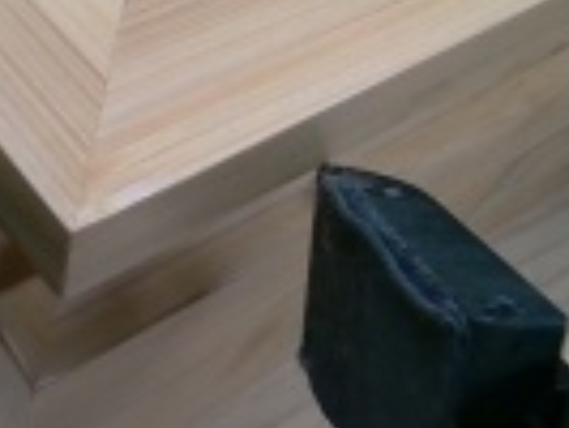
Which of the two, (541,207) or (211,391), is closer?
(211,391)

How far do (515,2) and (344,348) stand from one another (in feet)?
0.14

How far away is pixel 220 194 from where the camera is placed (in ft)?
0.30

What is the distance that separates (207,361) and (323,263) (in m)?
0.06

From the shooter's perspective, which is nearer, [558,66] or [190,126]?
[190,126]

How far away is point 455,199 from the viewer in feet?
0.60

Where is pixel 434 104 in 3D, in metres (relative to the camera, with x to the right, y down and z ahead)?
(0.016, -0.013, 0.115)

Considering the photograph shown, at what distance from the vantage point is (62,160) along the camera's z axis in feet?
0.27

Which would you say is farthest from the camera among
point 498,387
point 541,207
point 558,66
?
point 541,207

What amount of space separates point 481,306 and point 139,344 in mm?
47

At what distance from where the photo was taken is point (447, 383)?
7.8cm

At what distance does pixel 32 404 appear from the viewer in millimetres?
100

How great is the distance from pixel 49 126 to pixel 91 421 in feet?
0.18

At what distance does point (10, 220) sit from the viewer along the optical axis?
0.279 ft

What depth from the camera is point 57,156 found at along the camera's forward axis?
0.270 ft

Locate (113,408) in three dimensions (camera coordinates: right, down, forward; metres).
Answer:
(-0.024, 0.027, 0.129)

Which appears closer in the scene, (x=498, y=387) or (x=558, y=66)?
(x=498, y=387)

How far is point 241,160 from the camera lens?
90 millimetres

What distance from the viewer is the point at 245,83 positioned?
9.4 centimetres

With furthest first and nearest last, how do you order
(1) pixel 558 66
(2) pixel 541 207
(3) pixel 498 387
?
(2) pixel 541 207 > (1) pixel 558 66 > (3) pixel 498 387

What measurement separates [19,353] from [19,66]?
30 mm

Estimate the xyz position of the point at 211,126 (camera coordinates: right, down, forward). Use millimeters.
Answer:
(-7, -8, 89)

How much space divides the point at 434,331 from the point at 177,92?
0.03 m
